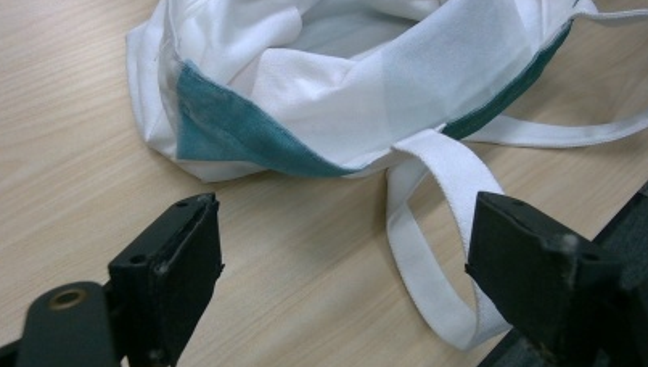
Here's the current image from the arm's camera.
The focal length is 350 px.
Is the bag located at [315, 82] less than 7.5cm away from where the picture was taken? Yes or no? No
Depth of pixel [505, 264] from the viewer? Approx. 8.2cm
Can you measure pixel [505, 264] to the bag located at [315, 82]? Approx. 13.4cm
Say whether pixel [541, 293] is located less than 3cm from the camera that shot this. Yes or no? No
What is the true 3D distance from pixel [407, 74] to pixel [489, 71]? Approx. 6.7cm
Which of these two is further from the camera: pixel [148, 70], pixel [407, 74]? Pixel [148, 70]
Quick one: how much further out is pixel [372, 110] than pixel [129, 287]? Approx. 12.4cm
